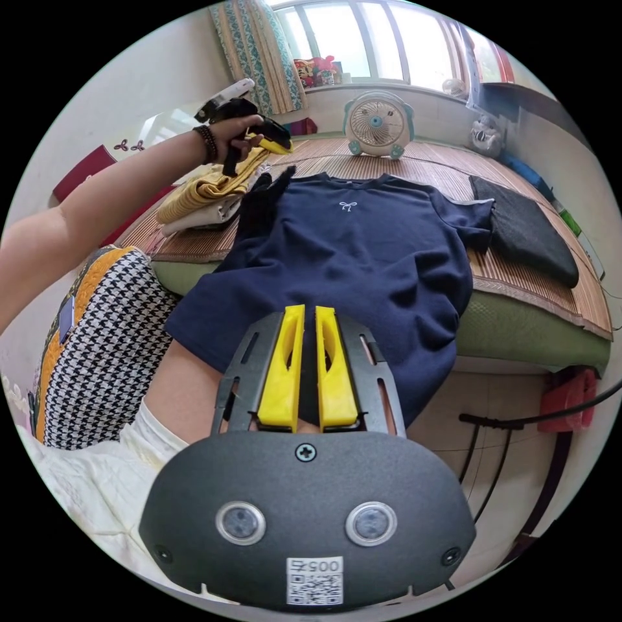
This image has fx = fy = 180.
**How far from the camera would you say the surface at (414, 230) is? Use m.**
0.320 metres

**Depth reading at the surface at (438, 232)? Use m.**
0.309 metres

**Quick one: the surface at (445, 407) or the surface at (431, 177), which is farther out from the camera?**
the surface at (445, 407)

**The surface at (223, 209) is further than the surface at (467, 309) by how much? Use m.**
0.153 metres

